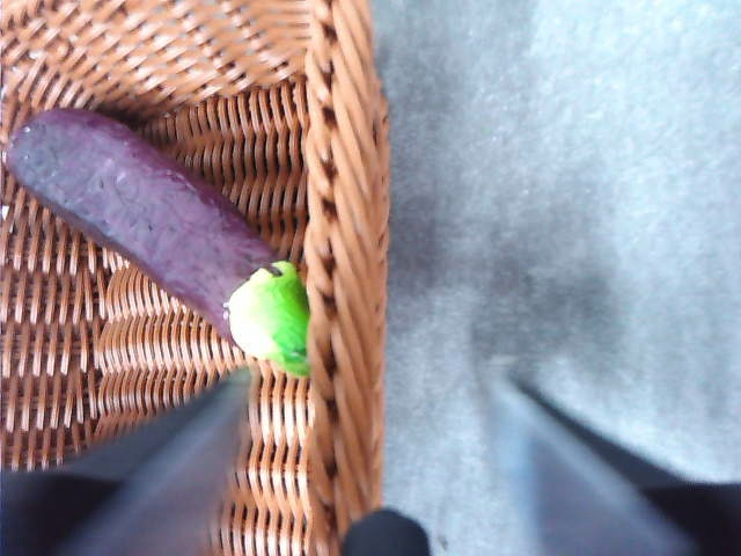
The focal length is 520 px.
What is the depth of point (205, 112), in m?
0.214
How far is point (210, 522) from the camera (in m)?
0.106
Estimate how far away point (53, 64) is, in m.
0.195
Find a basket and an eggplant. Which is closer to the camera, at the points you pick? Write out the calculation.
Basket: at (346, 232), depth ≈ 10.8 cm
Eggplant: at (139, 220), depth ≈ 16.2 cm
Comparison: 10.8 < 16.2
Answer: basket
